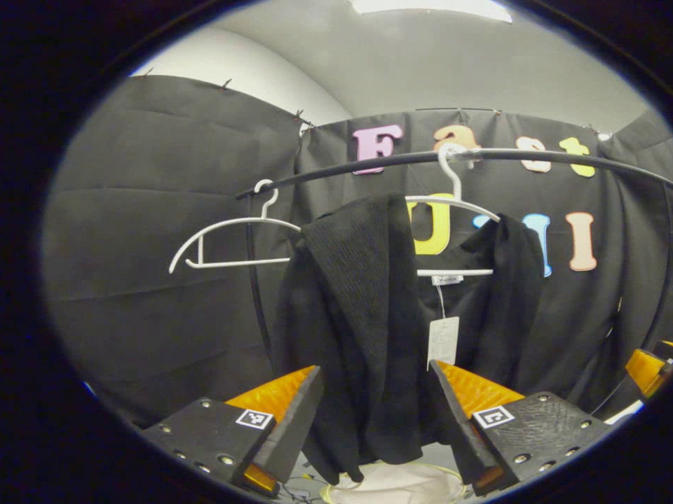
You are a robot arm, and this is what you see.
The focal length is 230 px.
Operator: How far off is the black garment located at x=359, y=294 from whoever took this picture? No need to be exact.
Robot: 8 inches
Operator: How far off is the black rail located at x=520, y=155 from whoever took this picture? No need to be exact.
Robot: 8 inches
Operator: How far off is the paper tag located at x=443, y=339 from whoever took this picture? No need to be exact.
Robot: 11 inches
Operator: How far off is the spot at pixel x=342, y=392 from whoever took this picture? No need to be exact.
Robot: 8 inches
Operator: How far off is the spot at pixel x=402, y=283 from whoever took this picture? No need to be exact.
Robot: 9 inches
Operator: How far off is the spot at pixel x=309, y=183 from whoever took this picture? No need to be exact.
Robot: 51 inches
